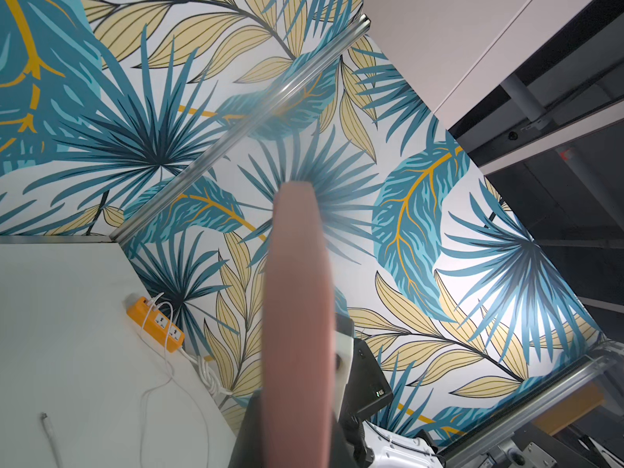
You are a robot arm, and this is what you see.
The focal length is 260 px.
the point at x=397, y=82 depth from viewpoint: 0.76 m.
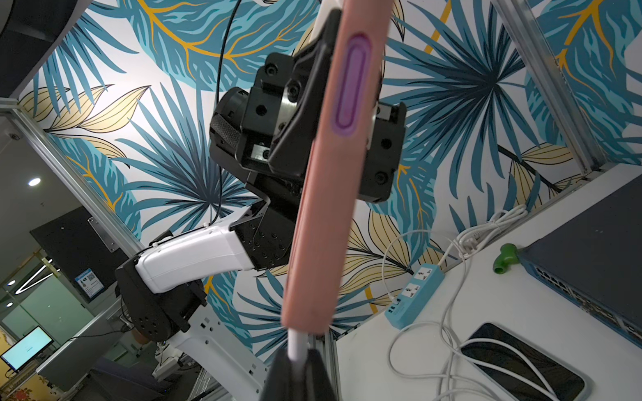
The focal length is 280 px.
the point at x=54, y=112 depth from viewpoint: 0.63 m.
